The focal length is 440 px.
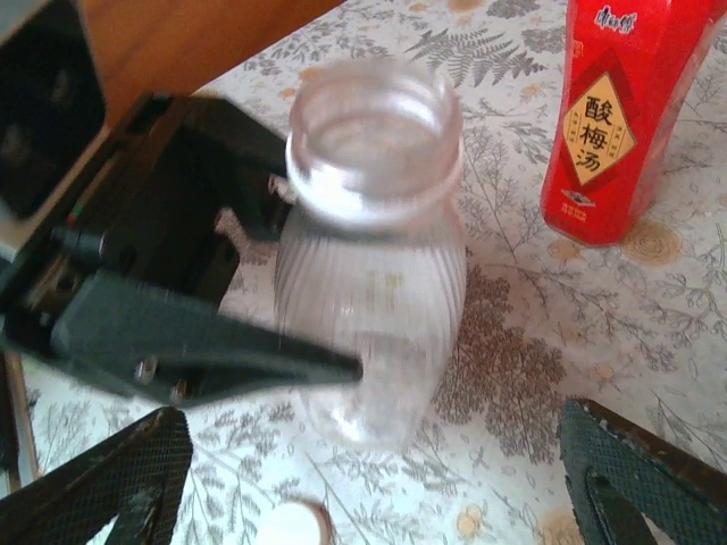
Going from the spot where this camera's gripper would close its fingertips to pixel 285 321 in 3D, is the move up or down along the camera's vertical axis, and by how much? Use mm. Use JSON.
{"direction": "up", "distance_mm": 18}

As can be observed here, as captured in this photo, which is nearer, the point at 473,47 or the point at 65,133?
the point at 65,133

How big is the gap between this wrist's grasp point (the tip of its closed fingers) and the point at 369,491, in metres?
0.19

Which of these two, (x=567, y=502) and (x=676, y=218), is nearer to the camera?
(x=567, y=502)

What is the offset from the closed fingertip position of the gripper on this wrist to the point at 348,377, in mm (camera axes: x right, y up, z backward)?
(-7, 3, -33)

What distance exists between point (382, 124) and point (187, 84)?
619 millimetres

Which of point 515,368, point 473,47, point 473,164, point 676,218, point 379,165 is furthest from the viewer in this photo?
point 473,47

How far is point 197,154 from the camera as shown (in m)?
0.16

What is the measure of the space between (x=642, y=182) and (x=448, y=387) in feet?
0.57

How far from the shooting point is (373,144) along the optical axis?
0.10 m

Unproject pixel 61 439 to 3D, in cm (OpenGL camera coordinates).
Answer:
(-22.5, -12.1, -32.4)

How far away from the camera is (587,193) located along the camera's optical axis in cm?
27.6

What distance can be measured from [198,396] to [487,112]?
370mm

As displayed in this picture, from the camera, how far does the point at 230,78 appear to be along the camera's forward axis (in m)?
0.56

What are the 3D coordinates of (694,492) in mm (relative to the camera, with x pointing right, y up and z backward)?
(42, -28, -56)

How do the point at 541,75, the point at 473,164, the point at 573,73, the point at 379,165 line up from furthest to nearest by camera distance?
the point at 541,75
the point at 473,164
the point at 573,73
the point at 379,165

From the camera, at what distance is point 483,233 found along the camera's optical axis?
340mm

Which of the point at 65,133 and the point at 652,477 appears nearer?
the point at 652,477

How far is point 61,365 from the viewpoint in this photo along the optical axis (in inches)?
5.00

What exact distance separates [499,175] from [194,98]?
0.902 ft

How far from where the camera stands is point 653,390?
0.25 m

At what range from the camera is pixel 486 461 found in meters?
0.25

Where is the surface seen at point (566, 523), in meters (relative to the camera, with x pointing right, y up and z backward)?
(0.105, -0.129, -0.229)

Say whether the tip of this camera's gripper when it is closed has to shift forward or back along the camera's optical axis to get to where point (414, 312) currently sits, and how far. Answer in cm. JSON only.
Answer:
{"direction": "forward", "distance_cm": 3.0}

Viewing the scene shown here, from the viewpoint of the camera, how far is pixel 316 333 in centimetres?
12.7

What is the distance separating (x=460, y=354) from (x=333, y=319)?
0.19 m
